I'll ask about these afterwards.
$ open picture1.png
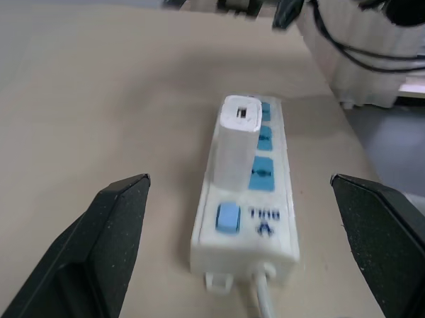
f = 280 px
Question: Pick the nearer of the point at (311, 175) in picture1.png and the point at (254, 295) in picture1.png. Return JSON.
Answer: {"result": "point at (254, 295) in picture1.png"}

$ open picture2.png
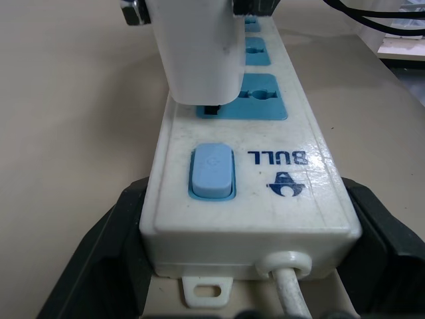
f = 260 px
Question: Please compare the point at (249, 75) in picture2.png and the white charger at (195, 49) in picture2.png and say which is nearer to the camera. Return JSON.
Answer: {"result": "white charger at (195, 49) in picture2.png"}

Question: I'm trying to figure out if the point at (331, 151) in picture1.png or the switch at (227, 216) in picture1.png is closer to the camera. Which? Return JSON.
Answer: {"result": "switch at (227, 216) in picture1.png"}

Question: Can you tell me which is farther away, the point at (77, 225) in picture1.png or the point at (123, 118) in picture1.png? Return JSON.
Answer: {"result": "point at (123, 118) in picture1.png"}

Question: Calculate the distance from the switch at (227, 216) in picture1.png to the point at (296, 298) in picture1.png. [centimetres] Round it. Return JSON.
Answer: {"result_cm": 6}

